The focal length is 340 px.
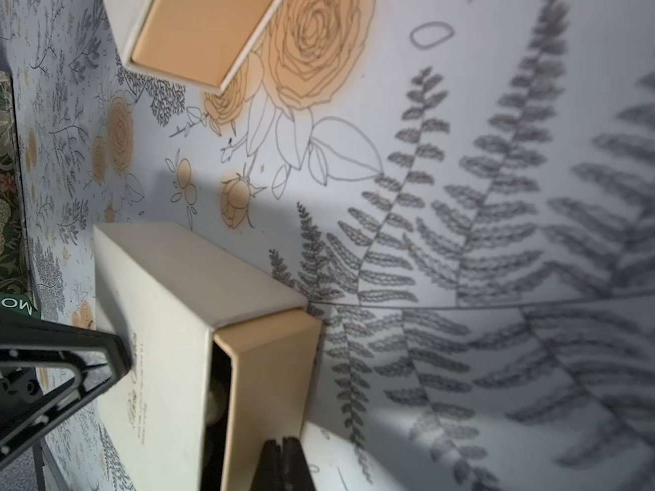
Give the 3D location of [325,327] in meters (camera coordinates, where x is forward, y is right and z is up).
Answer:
(0.100, -0.001, -0.023)

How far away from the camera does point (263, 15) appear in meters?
0.104

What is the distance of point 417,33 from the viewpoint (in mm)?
79

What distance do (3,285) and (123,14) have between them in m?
0.494

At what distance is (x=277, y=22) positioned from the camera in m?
0.103

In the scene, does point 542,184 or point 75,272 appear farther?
point 75,272

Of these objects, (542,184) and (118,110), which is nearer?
(542,184)

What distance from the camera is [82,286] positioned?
0.840 feet

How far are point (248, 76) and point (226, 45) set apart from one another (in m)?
0.011

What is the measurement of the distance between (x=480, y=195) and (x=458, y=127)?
1.4cm

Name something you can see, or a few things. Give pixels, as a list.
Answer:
- earrings (215, 400)

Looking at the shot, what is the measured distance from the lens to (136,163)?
0.561 ft

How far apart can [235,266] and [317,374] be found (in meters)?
0.044

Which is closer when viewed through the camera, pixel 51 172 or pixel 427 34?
pixel 427 34

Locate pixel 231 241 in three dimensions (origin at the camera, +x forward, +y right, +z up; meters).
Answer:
(0.124, -0.037, 0.001)

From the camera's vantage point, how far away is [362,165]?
0.089 m

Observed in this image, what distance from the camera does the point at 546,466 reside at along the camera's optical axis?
2.75 inches

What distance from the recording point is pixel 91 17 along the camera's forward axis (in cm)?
19.2
